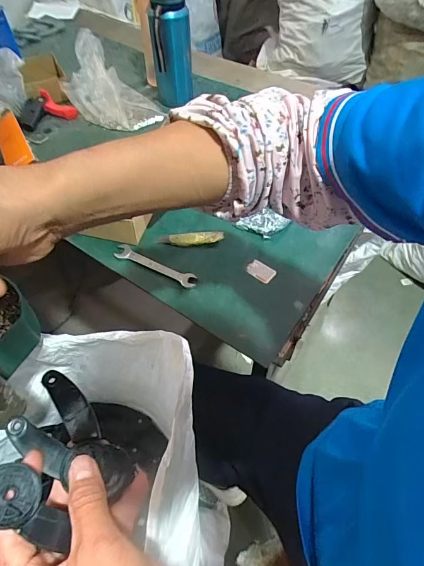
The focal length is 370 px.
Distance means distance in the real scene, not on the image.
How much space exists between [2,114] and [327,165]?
51.3cm

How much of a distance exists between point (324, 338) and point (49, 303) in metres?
0.923

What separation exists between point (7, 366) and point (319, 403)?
1.326 ft

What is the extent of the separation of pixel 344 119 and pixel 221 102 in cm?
8.3

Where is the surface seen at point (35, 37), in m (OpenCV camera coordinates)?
(-0.369, -0.511, 0.776)

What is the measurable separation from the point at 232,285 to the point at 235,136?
0.992 ft

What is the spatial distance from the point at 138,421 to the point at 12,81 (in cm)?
60.5

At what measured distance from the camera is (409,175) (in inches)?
8.84

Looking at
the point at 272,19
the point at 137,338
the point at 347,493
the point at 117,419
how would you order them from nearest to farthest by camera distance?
1. the point at 347,493
2. the point at 137,338
3. the point at 117,419
4. the point at 272,19

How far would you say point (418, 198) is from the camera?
229 mm

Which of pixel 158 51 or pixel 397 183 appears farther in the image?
pixel 158 51

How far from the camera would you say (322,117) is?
0.859 ft

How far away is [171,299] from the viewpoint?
1.679ft

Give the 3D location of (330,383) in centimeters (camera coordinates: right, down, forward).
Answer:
(36.1, 30.6, 113.7)

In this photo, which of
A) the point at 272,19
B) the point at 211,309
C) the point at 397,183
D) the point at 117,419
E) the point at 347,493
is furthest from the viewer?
the point at 272,19

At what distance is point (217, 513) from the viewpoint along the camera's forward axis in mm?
897

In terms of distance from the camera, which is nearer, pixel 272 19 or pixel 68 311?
pixel 68 311

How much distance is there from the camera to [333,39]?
4.129ft

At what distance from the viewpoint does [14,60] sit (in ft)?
2.054

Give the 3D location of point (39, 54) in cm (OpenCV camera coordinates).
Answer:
(-34.7, -45.9, 74.7)

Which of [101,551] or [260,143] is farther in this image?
[260,143]

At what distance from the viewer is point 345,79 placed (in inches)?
56.13

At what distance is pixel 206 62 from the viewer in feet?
2.855
